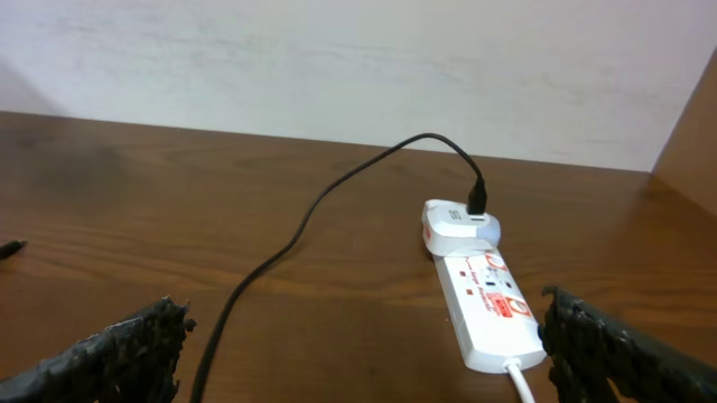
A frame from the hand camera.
Find the depth of the surface at <143, 93>. Use mm. Format: JSON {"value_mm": 580}
From the camera's point of view, is the surface at <620, 369> more than 50 millimetres away? Format: JSON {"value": true}
Does the surface at <76, 76> appear closer to the camera than the surface at <418, 199> in this picture? Format: JSON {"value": false}
Give me the range from the camera to the surface at <539, 72>. Use mm. Format: JSON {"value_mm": 568}
Quick one: the surface at <170, 311> or the surface at <485, 72>, which is farther out from the camera? Format: JSON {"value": "surface at <485, 72>"}
I'd like to know the distance between the surface at <143, 93> and the surface at <76, 76>. Use mm. Format: JSON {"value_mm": 102}
